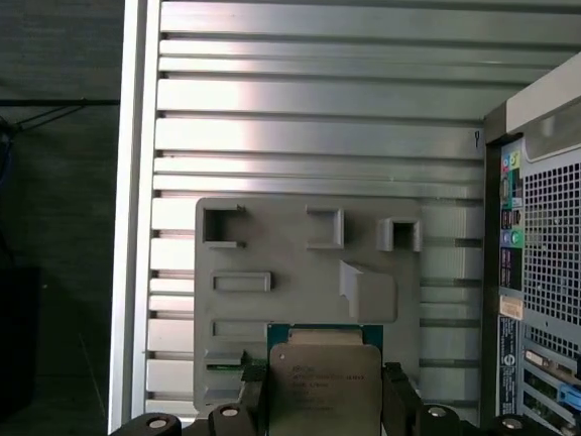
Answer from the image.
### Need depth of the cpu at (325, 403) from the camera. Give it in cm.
14.9 centimeters

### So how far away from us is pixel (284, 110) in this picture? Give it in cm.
40.1 centimeters

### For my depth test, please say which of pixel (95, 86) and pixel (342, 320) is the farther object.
pixel (95, 86)

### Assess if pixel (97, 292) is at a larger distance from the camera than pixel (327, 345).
yes

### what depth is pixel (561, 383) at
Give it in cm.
29.3 centimeters

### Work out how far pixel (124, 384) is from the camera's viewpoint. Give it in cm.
39.4 centimeters

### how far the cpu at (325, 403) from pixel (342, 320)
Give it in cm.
23.9 centimeters

